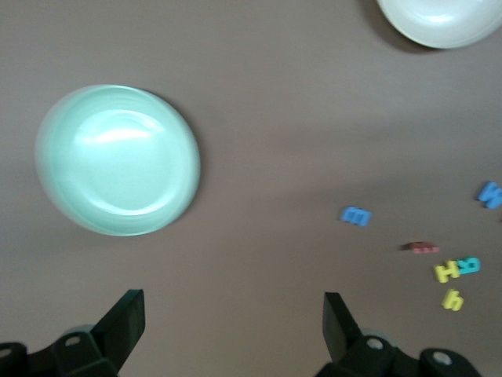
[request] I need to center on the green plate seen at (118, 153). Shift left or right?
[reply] Left.
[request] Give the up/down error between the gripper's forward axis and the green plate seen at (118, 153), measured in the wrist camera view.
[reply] Up: 9.2 cm.
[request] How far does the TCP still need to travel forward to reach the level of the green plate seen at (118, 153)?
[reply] 26.0 cm.
